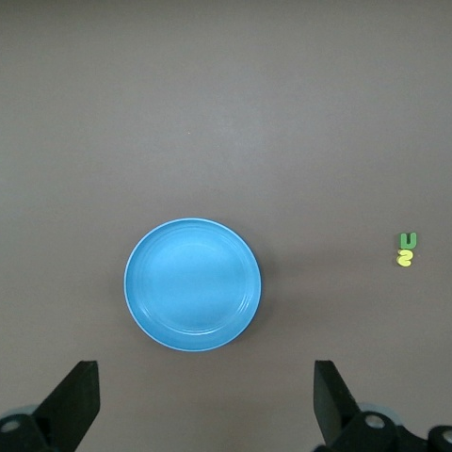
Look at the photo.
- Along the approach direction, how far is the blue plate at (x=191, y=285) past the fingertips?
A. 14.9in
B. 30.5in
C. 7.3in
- A
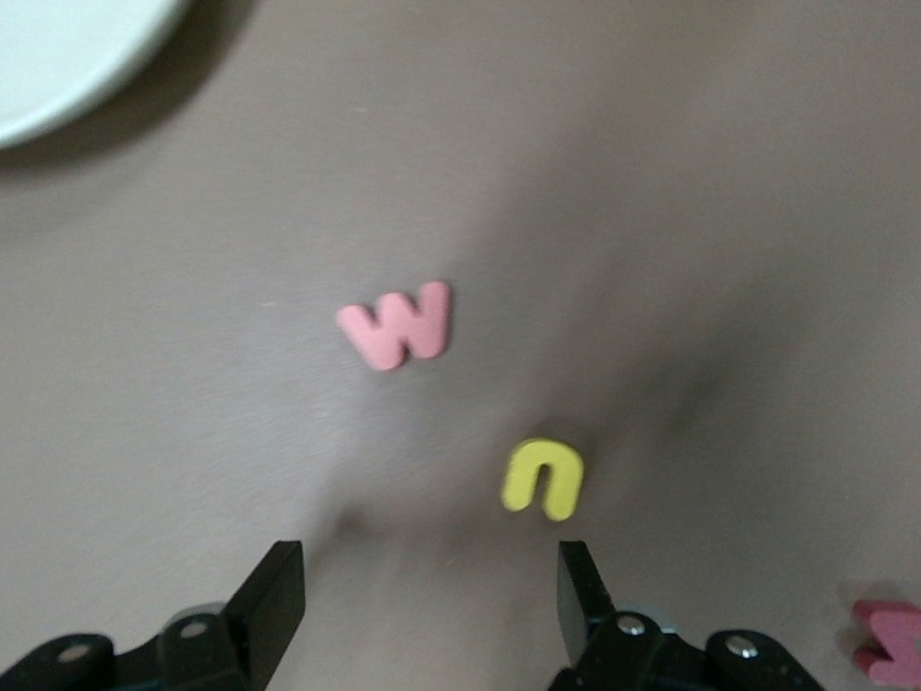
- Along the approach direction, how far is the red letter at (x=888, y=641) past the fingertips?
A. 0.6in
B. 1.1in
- A
